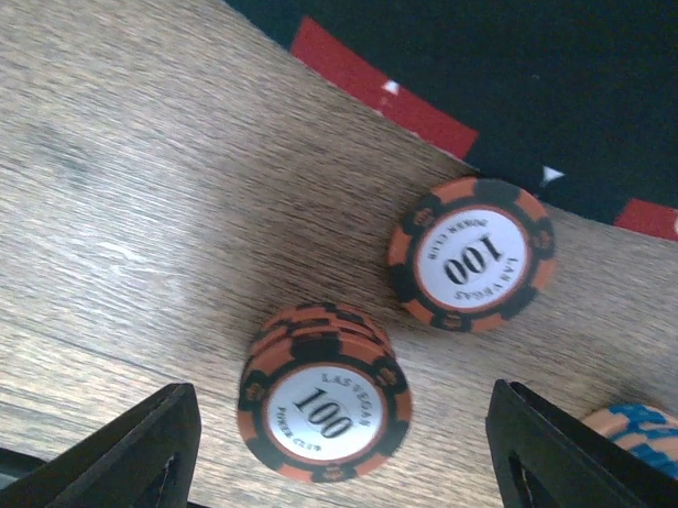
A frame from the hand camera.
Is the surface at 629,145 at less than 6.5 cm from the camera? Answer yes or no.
No

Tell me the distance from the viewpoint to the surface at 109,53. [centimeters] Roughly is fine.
Estimated at 9 cm.

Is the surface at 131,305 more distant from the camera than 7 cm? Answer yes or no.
Yes

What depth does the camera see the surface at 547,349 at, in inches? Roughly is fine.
It's 5 in away.

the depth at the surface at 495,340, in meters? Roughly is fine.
Close to 0.11 m.

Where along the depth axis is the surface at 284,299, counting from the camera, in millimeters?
About 109 mm.

